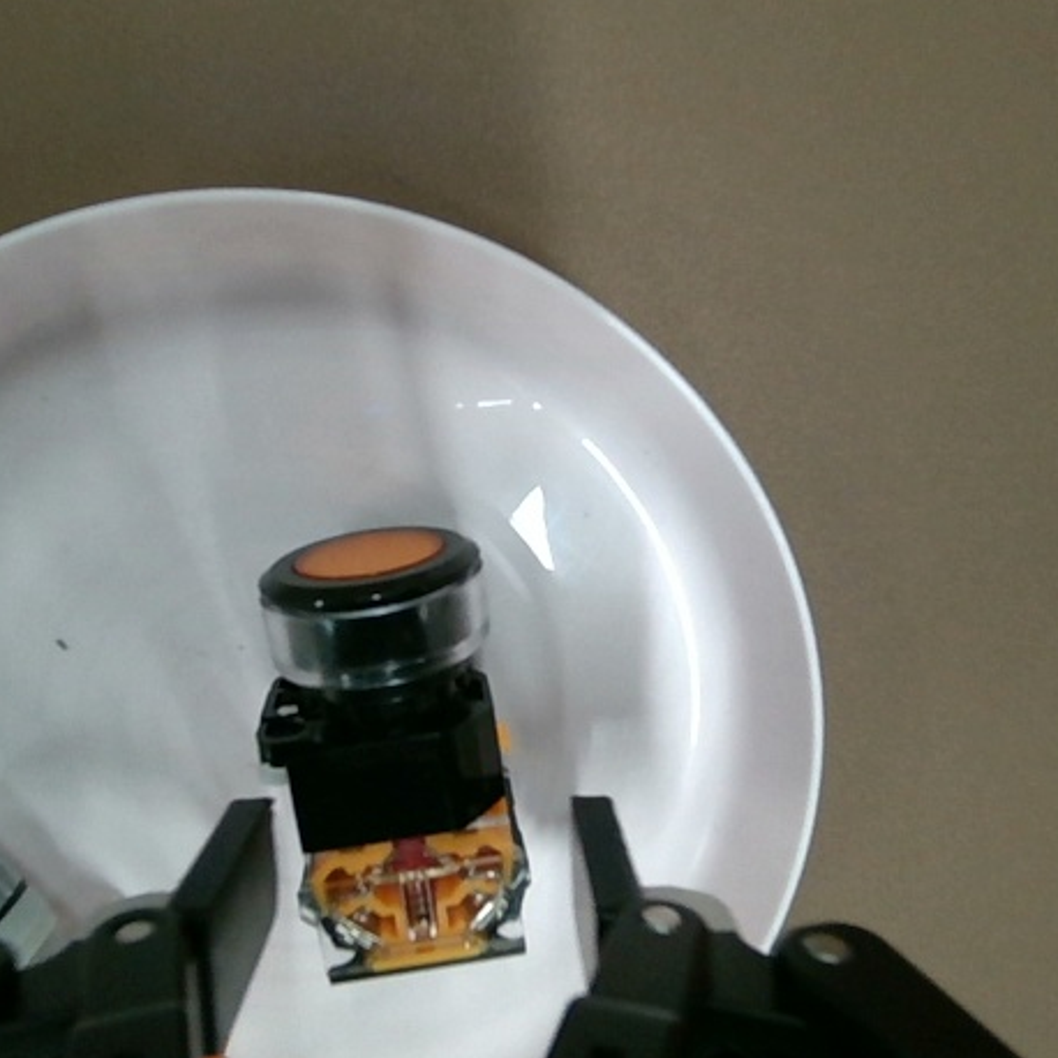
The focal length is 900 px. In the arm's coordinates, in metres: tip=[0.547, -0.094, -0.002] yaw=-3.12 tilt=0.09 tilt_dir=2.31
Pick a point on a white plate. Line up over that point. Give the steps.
White plate: at (15, 509)
Where the gripper would land: (420, 839)
Offset right in the picture ≈ -0.067 m
Offset up in the picture ≈ 0.062 m
Picture right, in the arm's axes = (cos(yaw), sin(yaw)) = (cos(-3.12), sin(-3.12)) = (-1.000, -0.022)
Picture up, in the arm's axes = (-sin(yaw), cos(yaw)) = (0.022, -1.000)
Move = offset right × picture right + offset up × picture up = -0.067 × (-1.000, -0.022) + 0.062 × (0.022, -1.000) = (0.068, -0.061) m
Target = tip + move = (0.547, -0.094) + (0.068, -0.061) = (0.615, -0.155) m
Distance to move = √(0.068² + (-0.061)²) = 0.091 m
Lined up to begin with (within 0.02 m)? 0.091 ≥ 0.02, so no
